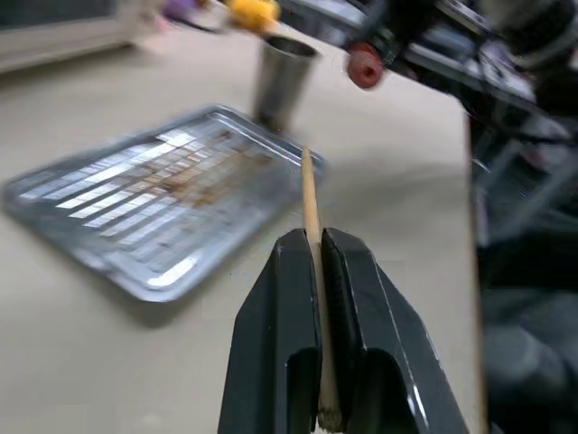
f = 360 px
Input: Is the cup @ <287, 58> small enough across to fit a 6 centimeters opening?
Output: yes
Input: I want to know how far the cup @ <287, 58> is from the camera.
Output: Estimated at 0.335 meters.
